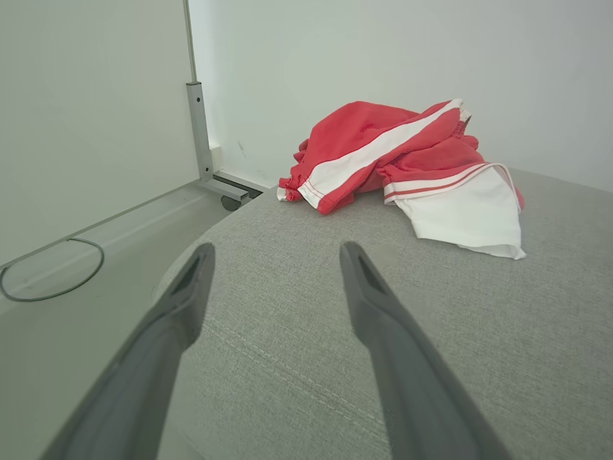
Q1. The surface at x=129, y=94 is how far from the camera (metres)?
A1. Maybe 0.712 m.

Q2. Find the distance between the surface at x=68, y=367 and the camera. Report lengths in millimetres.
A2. 483 mm from the camera.

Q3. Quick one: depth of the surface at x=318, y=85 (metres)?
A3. Roughly 0.800 m.

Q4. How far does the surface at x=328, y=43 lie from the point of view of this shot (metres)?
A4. The camera is 0.748 m from the surface at x=328, y=43.

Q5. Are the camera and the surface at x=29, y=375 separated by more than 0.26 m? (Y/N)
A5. Y.

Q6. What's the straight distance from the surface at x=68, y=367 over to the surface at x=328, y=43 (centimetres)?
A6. My estimate is 87.0 cm.

